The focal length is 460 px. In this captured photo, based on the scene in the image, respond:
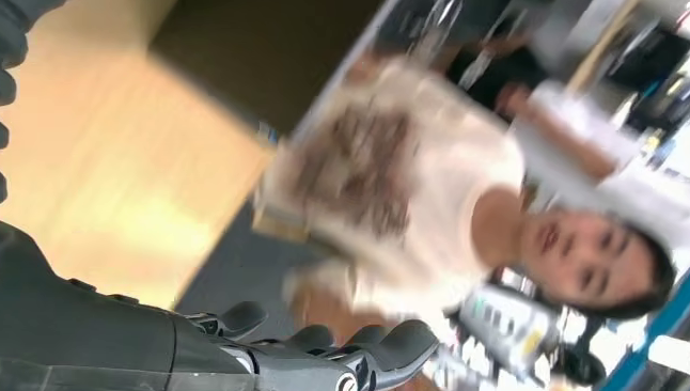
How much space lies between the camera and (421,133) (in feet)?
2.839

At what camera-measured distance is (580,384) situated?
197.2 centimetres

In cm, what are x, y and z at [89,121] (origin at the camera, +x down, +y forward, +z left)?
(-6.6, 39.6, 22.6)

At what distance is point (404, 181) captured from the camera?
2.861 ft

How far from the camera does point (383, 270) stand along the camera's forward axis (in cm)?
90.4

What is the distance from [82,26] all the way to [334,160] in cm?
59.5

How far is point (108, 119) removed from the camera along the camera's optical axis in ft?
1.344

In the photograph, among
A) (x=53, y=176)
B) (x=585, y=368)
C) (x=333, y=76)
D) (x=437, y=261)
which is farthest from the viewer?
(x=585, y=368)

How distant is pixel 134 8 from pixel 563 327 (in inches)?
81.81

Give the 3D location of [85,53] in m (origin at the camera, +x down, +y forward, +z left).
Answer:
(-0.114, 0.364, 0.209)

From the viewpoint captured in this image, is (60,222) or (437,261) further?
(437,261)

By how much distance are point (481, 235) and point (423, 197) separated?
0.123 meters

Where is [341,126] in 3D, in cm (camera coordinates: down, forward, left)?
(-13.3, 90.8, 0.9)

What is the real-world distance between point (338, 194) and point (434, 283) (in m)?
0.252

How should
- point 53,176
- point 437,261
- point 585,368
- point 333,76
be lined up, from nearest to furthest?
point 333,76
point 53,176
point 437,261
point 585,368

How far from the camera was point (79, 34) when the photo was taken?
1.157 ft

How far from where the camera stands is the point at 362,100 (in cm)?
89.5

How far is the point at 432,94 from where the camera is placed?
879 millimetres

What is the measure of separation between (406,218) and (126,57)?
1.949 feet

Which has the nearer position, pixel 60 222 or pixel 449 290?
pixel 60 222

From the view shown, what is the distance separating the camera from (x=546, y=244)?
2.403ft

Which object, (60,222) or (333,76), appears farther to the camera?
(60,222)

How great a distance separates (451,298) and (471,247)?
0.114 metres
